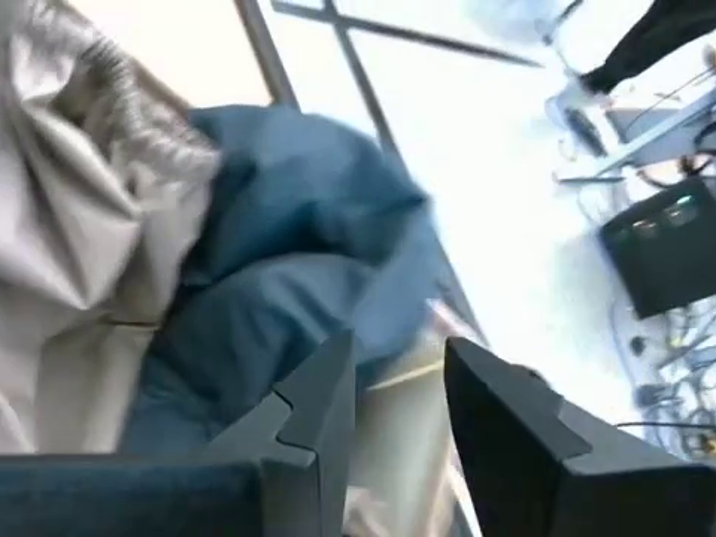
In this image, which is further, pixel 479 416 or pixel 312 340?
pixel 312 340

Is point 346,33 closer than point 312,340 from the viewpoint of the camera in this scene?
No

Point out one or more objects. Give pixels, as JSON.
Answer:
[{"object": "pale strip", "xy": [452, 324]}]

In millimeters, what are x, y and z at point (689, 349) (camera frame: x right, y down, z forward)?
(1500, 368, 2160)

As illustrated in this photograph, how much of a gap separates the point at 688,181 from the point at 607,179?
0.617 m

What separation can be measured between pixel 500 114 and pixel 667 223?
87.3 centimetres

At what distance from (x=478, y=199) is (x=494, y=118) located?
1.807 ft

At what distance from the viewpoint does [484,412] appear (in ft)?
0.265

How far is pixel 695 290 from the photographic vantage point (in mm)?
1983

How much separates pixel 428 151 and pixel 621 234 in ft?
3.464

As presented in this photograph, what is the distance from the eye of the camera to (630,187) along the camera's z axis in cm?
266.9

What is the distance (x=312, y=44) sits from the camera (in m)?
1.744

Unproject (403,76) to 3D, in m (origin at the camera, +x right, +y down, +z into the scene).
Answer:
(0.186, -0.782, 1.968)

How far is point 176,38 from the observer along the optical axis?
0.430m

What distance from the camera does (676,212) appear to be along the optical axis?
2027mm

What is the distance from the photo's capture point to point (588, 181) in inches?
96.80

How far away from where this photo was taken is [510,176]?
2100 mm
